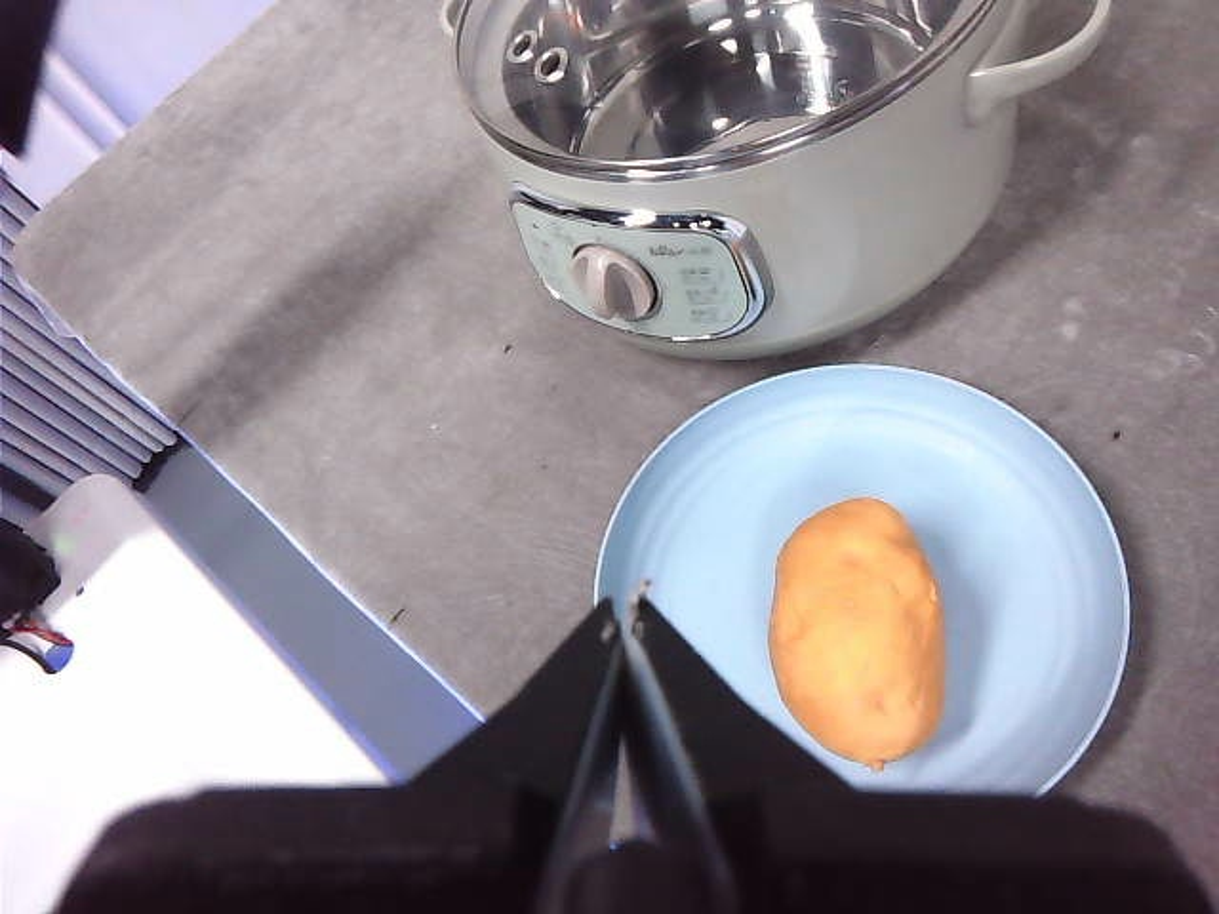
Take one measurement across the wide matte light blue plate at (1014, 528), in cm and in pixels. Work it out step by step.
Actual size ~ 19.5 cm
Opposite edges: (694, 418), (1100, 721)
Size in the image = sqrt((1100 - 694)**2 + (721 - 418)**2) = 507 px
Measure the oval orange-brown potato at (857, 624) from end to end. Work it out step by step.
Actual size ~ 9.1 cm
Opposite edges: (857, 499), (857, 760)
Size in the image = 760 - 499 = 261 px
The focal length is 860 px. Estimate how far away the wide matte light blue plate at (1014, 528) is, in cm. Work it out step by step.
Depth = focal length * actual size / size in the image = 860 * 19.5 / 507 = 33.1 cm
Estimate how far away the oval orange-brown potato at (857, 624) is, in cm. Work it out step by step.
Depth = focal length * actual size / size in the image = 860 * 9.1 / 261 = 30.0 cm
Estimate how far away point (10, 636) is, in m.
0.479
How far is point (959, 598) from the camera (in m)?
0.339
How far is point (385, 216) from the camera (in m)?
0.578
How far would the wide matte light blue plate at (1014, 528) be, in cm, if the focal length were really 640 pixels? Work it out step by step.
Depth = focal length * actual size / size in the image = 640 * 19.5 / 507 = 24.6 cm
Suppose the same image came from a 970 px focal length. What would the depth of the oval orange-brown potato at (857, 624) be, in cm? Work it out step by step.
Depth = focal length * actual size / size in the image = 970 * 9.1 / 261 = 33.8 cm
